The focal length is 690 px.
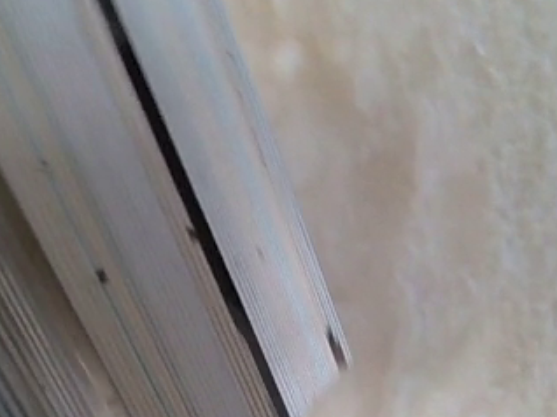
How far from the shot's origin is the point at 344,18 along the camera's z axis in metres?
0.266

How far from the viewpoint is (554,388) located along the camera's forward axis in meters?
0.432

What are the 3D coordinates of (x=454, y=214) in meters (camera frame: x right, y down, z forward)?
(0.079, 0.004, 0.330)

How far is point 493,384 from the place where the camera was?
0.351m

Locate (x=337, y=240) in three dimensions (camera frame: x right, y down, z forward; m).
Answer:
(0.020, 0.012, 0.246)

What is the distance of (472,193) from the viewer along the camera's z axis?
351mm

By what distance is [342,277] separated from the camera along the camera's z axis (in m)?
0.246

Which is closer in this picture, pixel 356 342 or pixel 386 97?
pixel 356 342

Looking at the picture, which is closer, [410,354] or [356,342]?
[356,342]

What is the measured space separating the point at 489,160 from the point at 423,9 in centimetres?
9.3

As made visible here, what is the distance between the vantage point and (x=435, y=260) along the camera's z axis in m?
0.310

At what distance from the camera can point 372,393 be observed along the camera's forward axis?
0.255 metres

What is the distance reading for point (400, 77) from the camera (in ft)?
0.979

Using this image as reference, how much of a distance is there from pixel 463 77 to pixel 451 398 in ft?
0.502

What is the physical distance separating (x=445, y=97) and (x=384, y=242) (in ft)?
0.310

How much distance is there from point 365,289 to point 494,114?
0.557 feet
